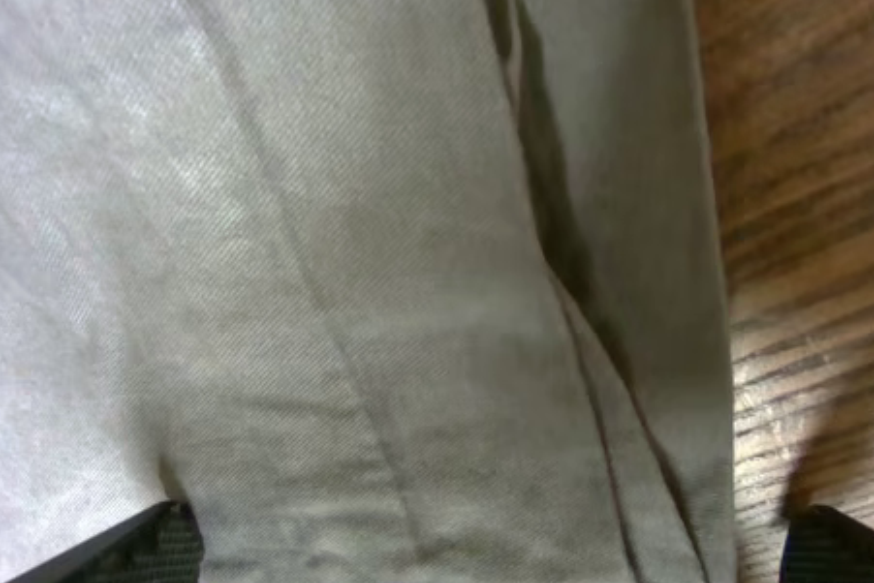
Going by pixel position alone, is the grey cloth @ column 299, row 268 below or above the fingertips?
above
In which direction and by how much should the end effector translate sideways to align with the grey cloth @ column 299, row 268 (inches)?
1.0 in left
